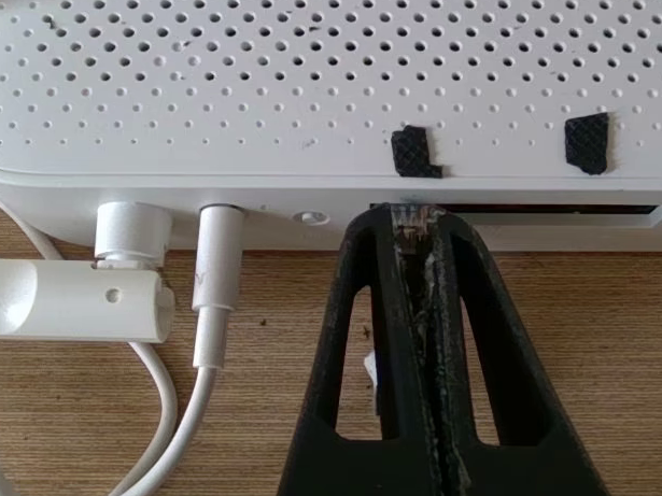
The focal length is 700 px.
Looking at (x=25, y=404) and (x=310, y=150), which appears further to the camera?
(x=25, y=404)

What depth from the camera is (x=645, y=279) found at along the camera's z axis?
0.149m

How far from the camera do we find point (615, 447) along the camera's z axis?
138mm

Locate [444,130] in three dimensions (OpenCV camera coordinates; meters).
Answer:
(0.020, -0.020, 0.123)

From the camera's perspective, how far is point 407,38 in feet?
0.421

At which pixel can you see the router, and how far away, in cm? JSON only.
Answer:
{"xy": [477, 27], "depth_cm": 12.8}

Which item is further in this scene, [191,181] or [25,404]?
[25,404]

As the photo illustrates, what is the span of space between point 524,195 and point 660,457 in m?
0.062

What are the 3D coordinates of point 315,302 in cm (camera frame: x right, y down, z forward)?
(-0.3, 1.2, 15.1)

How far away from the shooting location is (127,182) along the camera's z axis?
0.124 metres

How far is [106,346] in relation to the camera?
148mm

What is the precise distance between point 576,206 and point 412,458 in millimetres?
69

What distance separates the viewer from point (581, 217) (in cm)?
13.5

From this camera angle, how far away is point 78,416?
0.143m

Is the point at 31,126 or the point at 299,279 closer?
the point at 31,126

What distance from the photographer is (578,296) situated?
0.488 ft

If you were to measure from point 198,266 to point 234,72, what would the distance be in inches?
1.40
